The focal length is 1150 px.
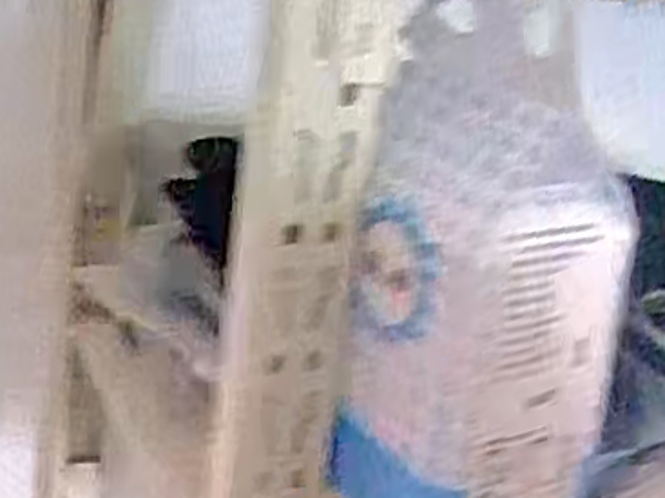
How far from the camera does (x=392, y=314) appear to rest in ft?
1.595

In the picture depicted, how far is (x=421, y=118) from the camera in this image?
487 mm

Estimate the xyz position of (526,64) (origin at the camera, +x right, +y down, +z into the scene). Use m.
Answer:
(0.076, -0.072, 0.451)

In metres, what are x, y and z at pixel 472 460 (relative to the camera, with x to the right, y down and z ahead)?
(0.058, 0.088, 0.474)

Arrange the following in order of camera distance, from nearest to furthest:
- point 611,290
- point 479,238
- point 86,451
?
point 479,238 → point 611,290 → point 86,451

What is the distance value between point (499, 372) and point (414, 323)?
4.1 centimetres

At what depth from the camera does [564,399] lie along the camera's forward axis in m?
0.492

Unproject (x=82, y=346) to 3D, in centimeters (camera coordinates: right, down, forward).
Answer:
(-19.5, 7.6, 89.2)

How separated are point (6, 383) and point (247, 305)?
45.2 cm

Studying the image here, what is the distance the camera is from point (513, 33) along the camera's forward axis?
45.3cm

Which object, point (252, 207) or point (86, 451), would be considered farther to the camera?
point (86, 451)

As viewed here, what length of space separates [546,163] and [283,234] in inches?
4.56

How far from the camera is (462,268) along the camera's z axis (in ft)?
1.450

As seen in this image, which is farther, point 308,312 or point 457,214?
point 308,312

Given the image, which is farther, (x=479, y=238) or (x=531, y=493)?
(x=531, y=493)

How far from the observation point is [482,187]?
450mm

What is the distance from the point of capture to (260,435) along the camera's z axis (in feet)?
1.701

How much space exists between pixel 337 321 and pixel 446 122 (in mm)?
100

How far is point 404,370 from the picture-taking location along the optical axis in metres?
0.482

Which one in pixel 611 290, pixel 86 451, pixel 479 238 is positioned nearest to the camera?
pixel 479 238

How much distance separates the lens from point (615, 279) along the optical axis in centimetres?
48.7

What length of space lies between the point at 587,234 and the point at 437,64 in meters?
0.094
